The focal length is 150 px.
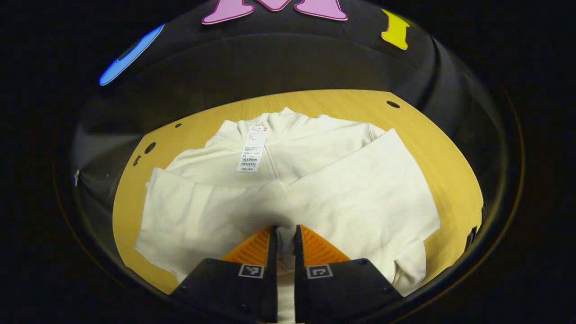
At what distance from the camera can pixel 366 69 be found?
1.116 feet

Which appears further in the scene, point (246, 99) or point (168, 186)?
point (246, 99)

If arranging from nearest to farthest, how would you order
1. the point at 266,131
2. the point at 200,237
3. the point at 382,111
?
the point at 200,237, the point at 266,131, the point at 382,111

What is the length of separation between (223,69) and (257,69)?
3.71 inches

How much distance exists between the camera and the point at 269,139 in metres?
0.264

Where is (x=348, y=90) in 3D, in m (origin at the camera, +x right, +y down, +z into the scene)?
(0.234, -0.321, 0.436)

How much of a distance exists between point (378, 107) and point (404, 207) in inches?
14.37

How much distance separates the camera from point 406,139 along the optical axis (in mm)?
245

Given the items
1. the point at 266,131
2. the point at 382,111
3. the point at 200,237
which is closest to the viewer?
the point at 200,237

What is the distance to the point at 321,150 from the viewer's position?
9.15 inches

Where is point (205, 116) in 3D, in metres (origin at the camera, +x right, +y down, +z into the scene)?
(-0.257, -0.176, 0.383)

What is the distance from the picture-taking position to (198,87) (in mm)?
302

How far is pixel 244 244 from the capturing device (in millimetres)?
99

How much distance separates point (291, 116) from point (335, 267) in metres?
0.309

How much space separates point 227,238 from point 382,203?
7.50 inches

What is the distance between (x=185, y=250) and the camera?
121mm

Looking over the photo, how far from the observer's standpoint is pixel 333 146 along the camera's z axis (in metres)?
0.235

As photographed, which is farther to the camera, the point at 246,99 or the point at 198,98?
the point at 246,99

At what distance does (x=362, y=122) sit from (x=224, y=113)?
0.370m

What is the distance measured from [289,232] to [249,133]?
227 mm

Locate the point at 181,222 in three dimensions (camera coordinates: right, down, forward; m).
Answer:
(-0.152, 0.094, 0.150)

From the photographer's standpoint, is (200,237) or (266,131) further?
(266,131)

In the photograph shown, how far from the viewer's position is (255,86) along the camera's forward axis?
0.364m
